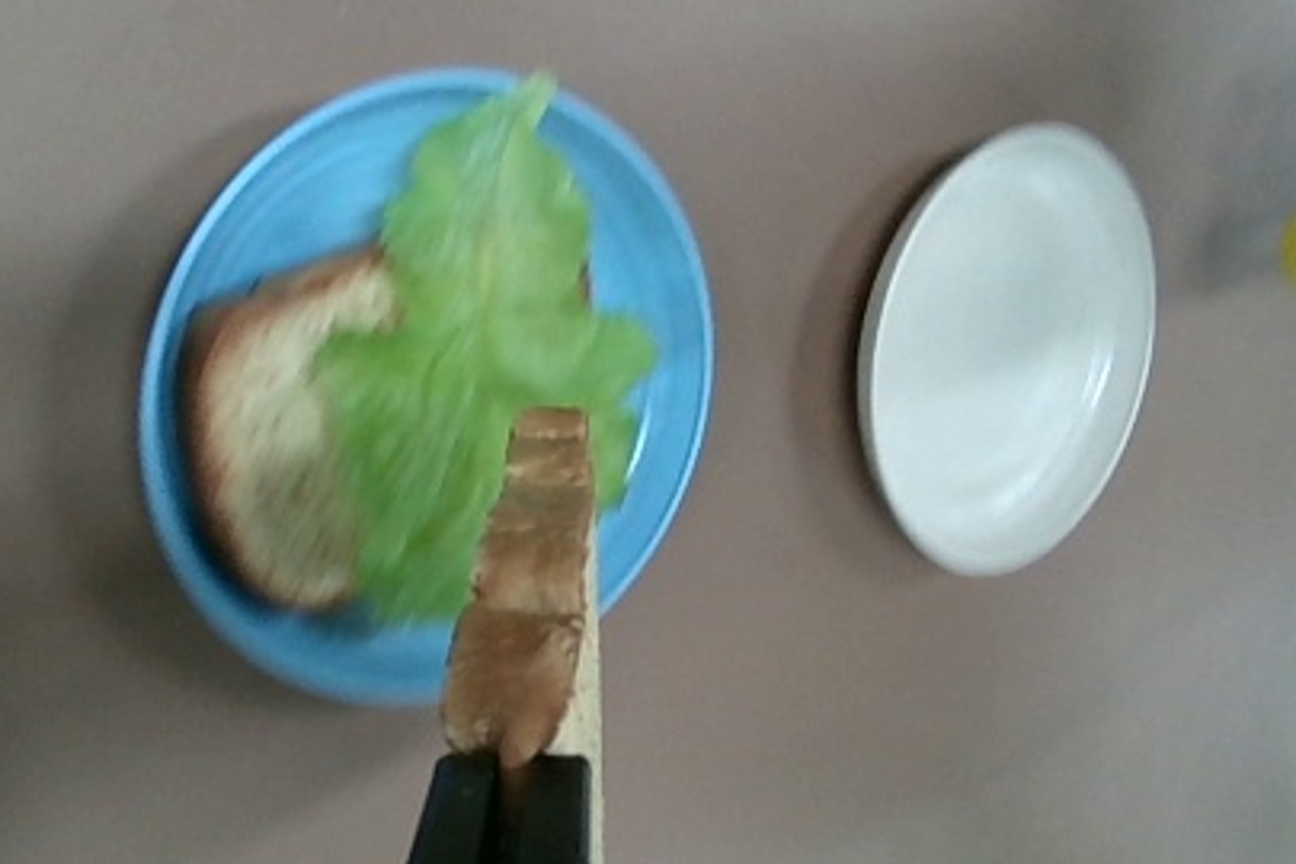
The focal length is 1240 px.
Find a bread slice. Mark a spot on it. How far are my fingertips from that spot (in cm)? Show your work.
Where the fingertips would meet: pixel (508, 828), depth ≈ 16.4 cm
Bread slice: pixel (260, 449), depth ≈ 37.1 cm
Ahead = object depth - fingertip depth = 37.1 - 16.4 = 20.7 cm
Right of the fingertips ≈ -8.7 cm
Down from the fingertips ≈ -3.5 cm
Total distance = √(ahead² + right² + down²) = √(20.7² + (-8.7)² + (-3.5)²) = 22.7 cm
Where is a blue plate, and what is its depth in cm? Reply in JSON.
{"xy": [308, 200], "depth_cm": 37.7}
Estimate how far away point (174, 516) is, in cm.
36.3
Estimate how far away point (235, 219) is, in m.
0.361
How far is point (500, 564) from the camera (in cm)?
17.9
